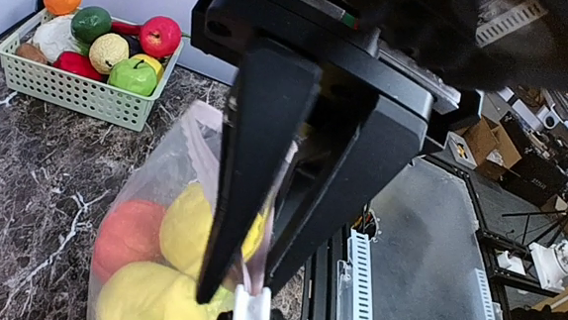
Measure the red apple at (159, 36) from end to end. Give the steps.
Real span: about 7.4 cm
Endpoints: (153, 57), (166, 17)
Span in the image = sqrt((166 - 153)^2 + (57 - 17)^2) = 42 px
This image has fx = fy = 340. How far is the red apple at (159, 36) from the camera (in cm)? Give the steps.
Depth = focal length * real span / span in the image = 340 * 7.4 / 42 = 59.9 cm
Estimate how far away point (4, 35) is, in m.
0.59
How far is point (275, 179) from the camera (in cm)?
8.9
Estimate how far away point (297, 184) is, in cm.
12.3
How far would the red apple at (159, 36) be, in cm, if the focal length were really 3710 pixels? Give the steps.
Depth = focal length * real span / span in the image = 3710 * 7.4 / 42 = 653.7 cm
